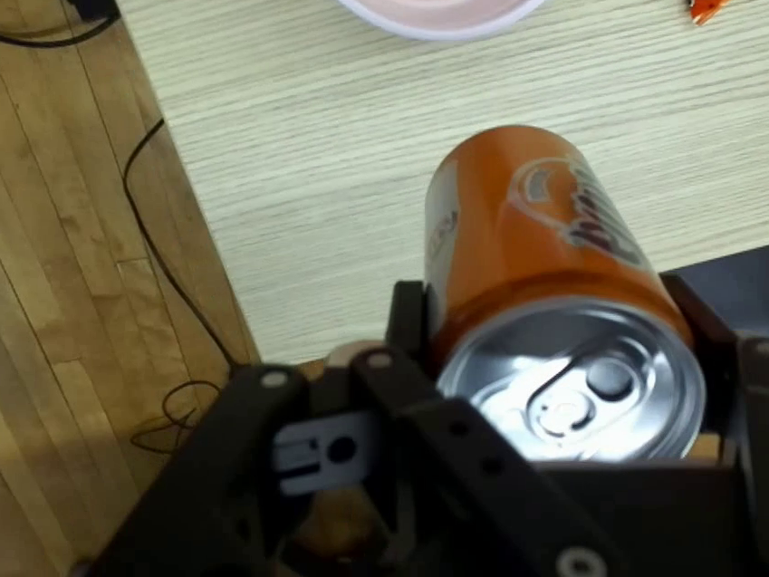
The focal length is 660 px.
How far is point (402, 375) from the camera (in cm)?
11.9
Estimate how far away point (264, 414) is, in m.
0.107
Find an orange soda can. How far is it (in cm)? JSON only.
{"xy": [561, 335], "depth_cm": 12.7}
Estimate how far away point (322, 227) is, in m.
0.353
